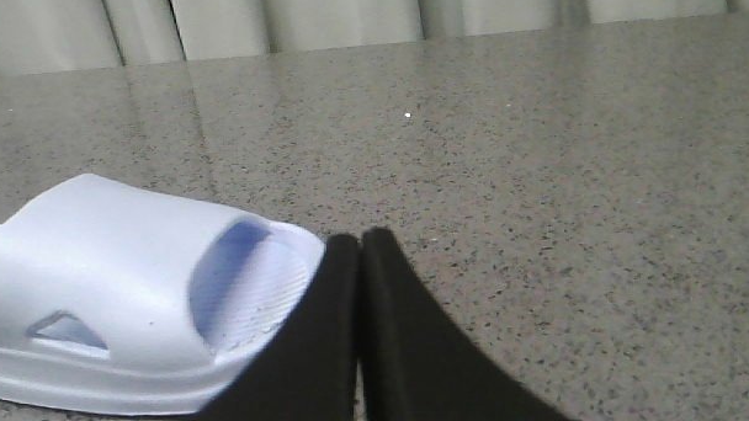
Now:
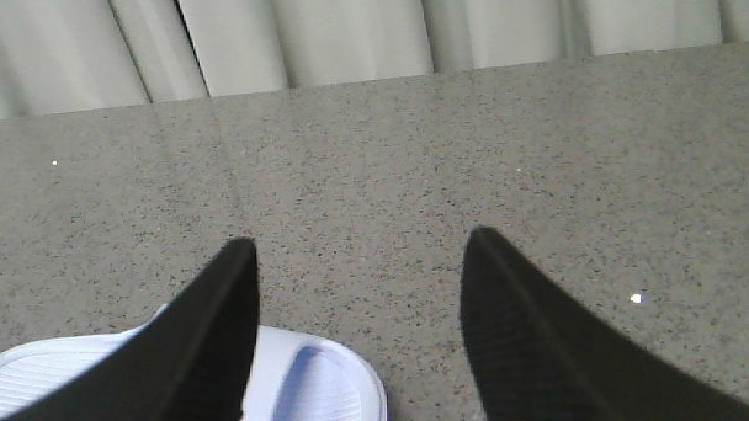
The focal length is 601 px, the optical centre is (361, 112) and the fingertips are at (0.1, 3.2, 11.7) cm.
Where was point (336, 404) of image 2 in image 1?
[280, 281]
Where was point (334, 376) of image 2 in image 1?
[283, 256]
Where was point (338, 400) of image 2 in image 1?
[283, 277]
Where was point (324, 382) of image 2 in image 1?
[269, 263]
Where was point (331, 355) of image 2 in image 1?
[281, 236]
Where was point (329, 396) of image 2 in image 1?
[273, 275]
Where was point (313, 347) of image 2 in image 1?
[259, 229]
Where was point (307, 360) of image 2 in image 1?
[254, 245]
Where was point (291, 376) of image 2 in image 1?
[224, 246]
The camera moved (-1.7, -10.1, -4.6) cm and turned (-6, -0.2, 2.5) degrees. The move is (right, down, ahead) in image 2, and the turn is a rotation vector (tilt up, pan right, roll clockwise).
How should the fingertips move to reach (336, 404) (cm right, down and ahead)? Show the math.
Match in image 1: (280, 281)
Lens distortion: small
With the camera's turn undone = (280, 281) rotated by (6, 0.2, -2.5) degrees = (290, 218)
Shift in y = 218 - 404 = -186 px
Pixels from centre = 218 - 112 = 106 px
Depth = (focal length × move down - pixels from centre × move ahead) / shift = (601 × (-10.1) - 106 × (-4.6)) / (-186) = (-6070.1 - (-487.6)) / (-186) = -5582.5 / (-186) = 30.0 cm
Right of the camera ≈ -1.3 cm
Down from the camera ≈ 14.4 cm
From the fingertips = (right, down, depth) - fingertips = (-1.3, 14.4, 30.0) - (0.1, 3.2, 11.7) = (-1.4, 11.2, 18.3) cm
Between the fingers? no
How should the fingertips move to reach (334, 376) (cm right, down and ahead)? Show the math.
Match in image 1: (283, 256)
Lens distortion: small
With the camera's turn undone = (283, 256) rotated by (6, 0.2, -2.5) degrees = (292, 194)
Shift in y = 194 - 376 = -182 px
Pixels from centre = 194 - 112 = 82 px
Depth = (focal length × move down - pixels from centre × move ahead) / shift = (601 × (-10.1) - 82 × (-4.6)) / (-182) = (-6070.1 - (-377.2)) / (-182) = -5692.9 / (-182) = 31.3 cm
Right of the camera = (x - centre x) × depth / focal length = (334 - 361) × 31.3 / 601 = -1.4 cm
Down from the camera = (y - centre y) × depth / focal length = (376 - 112) × 31.3 / 601 = 13.7 cm
From the fingertips = (right, down, depth) - fingertips = (-1.4, 13.7, 31.3) - (0.1, 3.2, 11.7) = (-1.5, 10.5, 19.6) cm
Between the fingers? no
